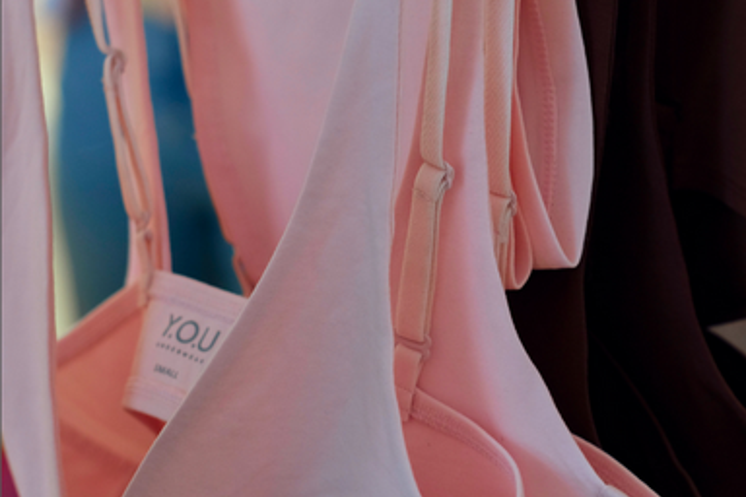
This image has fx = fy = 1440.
farther one between the spot at pixel (x=337, y=191) and the white paper tag located at (x=177, y=342) ... the white paper tag located at (x=177, y=342)
farther one between the spot at pixel (x=692, y=210) and the spot at pixel (x=447, y=290) ... the spot at pixel (x=692, y=210)
farther one between the narrow pink strap located at (x=430, y=179) and the spot at pixel (x=300, y=103) ... the spot at pixel (x=300, y=103)
sensor-to-brown garment located at (x=649, y=303) distance ... 542 millimeters
range the narrow pink strap located at (x=430, y=179) to the white paper tag located at (x=177, y=342) ... 146 millimeters
d(the brown garment located at (x=649, y=303), the spot at pixel (x=337, y=191)) ... 146 millimeters
